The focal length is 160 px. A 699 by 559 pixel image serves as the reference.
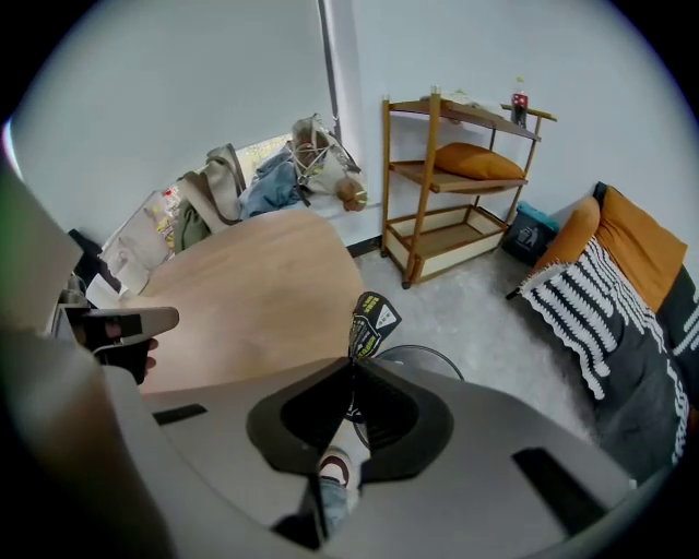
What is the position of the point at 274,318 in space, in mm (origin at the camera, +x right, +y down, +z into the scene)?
(-100, 50, 195)

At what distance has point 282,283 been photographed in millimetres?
231

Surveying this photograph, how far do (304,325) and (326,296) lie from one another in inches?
1.81

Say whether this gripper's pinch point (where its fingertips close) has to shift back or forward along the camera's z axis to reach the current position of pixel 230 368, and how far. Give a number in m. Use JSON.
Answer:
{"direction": "forward", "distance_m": 0.049}

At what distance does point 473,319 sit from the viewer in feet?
1.965

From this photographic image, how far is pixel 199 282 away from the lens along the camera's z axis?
0.256 meters

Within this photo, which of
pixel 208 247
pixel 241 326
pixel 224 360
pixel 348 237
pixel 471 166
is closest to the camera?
pixel 224 360

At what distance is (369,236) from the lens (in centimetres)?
81.7

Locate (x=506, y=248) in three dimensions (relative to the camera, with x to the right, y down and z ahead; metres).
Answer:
(0.956, -0.193, 0.806)

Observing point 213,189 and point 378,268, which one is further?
point 378,268

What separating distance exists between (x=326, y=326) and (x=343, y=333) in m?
0.022

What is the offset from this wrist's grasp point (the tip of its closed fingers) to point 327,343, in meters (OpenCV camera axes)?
(-0.021, 0.017, 0.064)

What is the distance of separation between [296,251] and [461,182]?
19.61 inches

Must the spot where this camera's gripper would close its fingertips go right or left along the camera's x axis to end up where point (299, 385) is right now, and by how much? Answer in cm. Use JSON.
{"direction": "left", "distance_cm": 1.8}

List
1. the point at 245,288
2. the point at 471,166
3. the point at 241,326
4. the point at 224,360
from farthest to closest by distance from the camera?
the point at 471,166 > the point at 245,288 > the point at 241,326 > the point at 224,360

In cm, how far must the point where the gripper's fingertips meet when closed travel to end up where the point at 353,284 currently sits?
11.9

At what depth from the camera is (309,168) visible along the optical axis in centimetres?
42.7

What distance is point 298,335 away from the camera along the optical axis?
0.178 meters

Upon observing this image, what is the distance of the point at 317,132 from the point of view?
1.580 feet

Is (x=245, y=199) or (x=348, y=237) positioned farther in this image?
(x=348, y=237)

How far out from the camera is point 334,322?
185 mm

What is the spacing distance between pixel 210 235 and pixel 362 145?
25.41 inches

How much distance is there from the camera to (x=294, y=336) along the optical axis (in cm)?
17.8

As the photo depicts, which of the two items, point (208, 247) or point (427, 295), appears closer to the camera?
point (208, 247)

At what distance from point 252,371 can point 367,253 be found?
2.677 feet

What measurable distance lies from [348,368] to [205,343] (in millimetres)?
222

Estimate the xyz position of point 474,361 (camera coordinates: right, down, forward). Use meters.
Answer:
(0.450, 0.308, 0.494)
